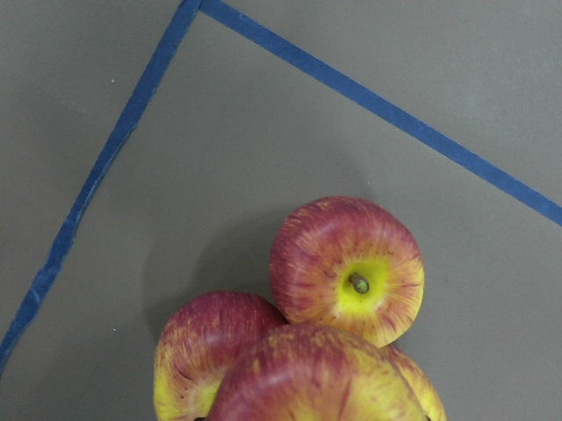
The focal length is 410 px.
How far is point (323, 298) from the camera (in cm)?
16.8
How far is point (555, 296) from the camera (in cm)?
24.5
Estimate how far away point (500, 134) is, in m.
0.231
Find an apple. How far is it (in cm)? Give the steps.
Location: (207, 332)
Opposite edges: (154, 405), (250, 294)
Span in the image = √((250 - 154)² + (405 - 294)²) = 147 px
Actual span ≈ 6.3 cm
Depth = focal length × actual span / span in the image = 410 × 6.3 / 147 = 17.6 cm
